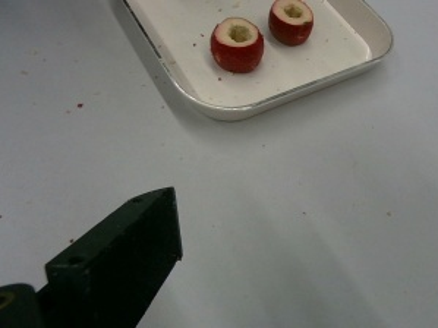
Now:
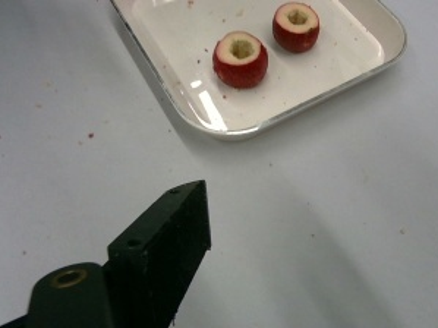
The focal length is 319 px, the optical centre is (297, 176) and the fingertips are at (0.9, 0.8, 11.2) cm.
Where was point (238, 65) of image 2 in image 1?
[236, 47]
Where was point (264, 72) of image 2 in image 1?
[259, 59]
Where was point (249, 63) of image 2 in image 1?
[247, 46]
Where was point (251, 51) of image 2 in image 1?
[248, 37]
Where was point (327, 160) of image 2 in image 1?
[317, 145]
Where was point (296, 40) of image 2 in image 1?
[291, 32]
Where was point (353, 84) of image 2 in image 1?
[343, 75]
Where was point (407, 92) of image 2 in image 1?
[392, 90]
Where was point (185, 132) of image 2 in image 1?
[178, 109]
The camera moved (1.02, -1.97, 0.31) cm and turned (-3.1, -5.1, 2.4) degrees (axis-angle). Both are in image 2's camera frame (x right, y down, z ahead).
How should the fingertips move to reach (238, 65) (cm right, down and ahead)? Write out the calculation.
Match in image 1: (236, 47)
Lens distortion: small
Without the rotation = (236, 47) rotated by (3.1, 5.1, -2.4) degrees = (258, 31)
Parallax in y = 31 - 65 = -34 px
Pixels from centre = 31 - 176 = -145 px
Depth = (focal length * move down - pixels from centre * move ahead) / parallax = (319 * (-1.97) - (-145) * 0.31) / (-34) = (-628.43 - (-44.95)) / (-34) = -583.48 / (-34) = 17.2 cm
Right of the camera = (x - centre x) * depth / focal length = (238 - 297) * 17.2 / 319 = -3.2 cm
Down from the camera = (y - centre y) * depth / focal length = (65 - 176) * 17.2 / 319 = -6.0 cm
From the fingertips = (right, down, depth) - fingertips = (-3.2, -6.0, 17.2) - (0.9, 0.8, 11.2) = (-4.1, -6.8, 6.0) cm
Would closing now pinch that exact spot? no
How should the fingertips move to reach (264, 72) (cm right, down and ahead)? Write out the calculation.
Match in image 1: (259, 59)
Lens distortion: small
Without the rotation = (259, 59) rotated by (3.1, 5.1, -2.4) degrees = (282, 41)
Parallax in y = 41 - 72 = -31 px
Pixels from centre = 41 - 176 = -135 px
Depth = (focal length * move down - pixels from centre * move ahead) / parallax = (319 * (-1.97) - (-135) * 0.31) / (-31) = (-628.43 - (-41.85)) / (-31) = -586.58 / (-31) = 18.9 cm
Right of the camera = (x - centre x) * depth / focal length = (264 - 297) * 18.9 / 319 = -2.0 cm
Down from the camera = (y - centre y) * depth / focal length = (72 - 176) * 18.9 / 319 = -6.2 cm
From the fingertips = (right, down, depth) - fingertips = (-2.0, -6.2, 18.9) - (0.9, 0.8, 11.2) = (-2.9, -7.0, 7.7) cm
Would closing now pinch that exact spot? no
